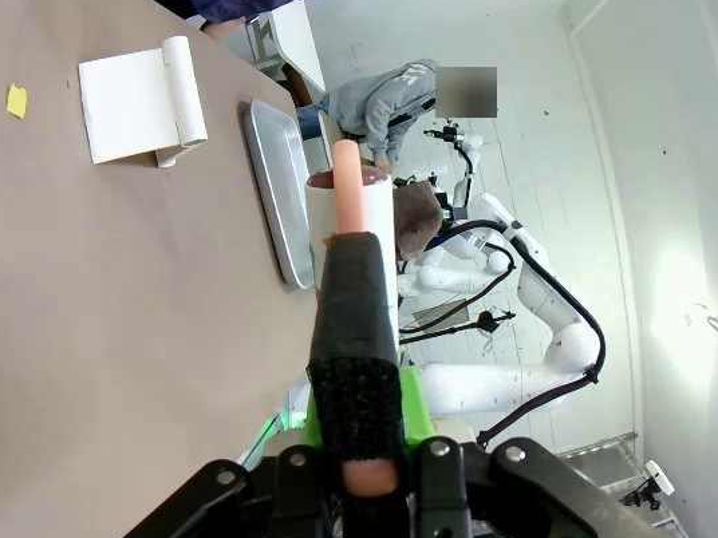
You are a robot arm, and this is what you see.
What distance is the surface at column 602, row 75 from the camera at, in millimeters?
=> 3174
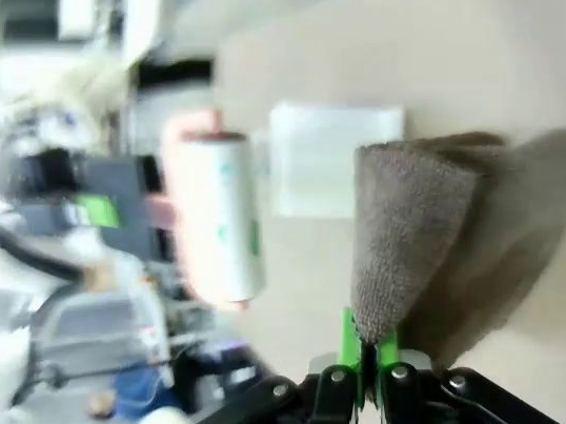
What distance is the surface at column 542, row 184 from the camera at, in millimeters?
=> 231
